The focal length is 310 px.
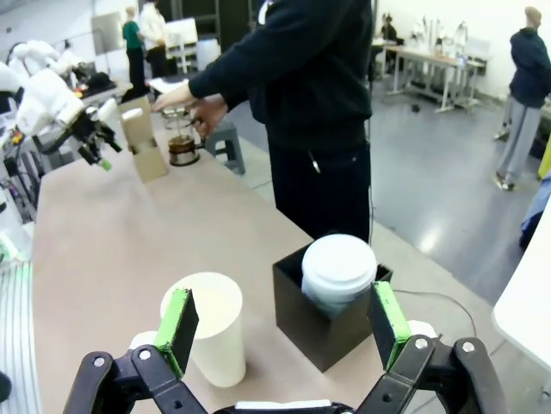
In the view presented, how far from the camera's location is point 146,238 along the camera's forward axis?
2.176 feet

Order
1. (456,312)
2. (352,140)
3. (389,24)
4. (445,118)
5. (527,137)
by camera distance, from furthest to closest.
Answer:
1. (389,24)
2. (445,118)
3. (527,137)
4. (456,312)
5. (352,140)

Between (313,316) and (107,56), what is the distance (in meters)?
6.745

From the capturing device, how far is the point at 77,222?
0.728 metres

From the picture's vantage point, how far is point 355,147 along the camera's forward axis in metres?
0.795

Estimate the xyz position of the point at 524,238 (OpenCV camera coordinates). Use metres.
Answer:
(1.809, 0.174, 1.751)

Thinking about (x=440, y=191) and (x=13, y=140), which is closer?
(x=13, y=140)

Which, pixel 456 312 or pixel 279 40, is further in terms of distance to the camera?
pixel 456 312

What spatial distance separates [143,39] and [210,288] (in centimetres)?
462.3

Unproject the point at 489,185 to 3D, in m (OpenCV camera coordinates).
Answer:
(2.079, -0.276, 2.534)

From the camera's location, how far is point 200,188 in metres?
0.820

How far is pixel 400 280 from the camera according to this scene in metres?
1.724

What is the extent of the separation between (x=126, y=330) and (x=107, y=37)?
21.576 feet

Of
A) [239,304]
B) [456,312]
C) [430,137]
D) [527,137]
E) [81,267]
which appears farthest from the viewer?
[430,137]

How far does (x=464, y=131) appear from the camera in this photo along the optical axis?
3620mm

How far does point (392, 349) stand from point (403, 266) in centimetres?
189.8

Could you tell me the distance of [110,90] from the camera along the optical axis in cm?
201.8

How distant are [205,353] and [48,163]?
7.849ft

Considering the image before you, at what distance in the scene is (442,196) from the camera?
8.014 ft

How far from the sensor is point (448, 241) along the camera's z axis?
1971 mm

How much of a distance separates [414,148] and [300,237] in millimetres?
3046

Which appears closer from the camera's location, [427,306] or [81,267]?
[81,267]

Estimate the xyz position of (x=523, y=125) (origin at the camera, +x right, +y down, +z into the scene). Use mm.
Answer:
(2314, -825, 2167)
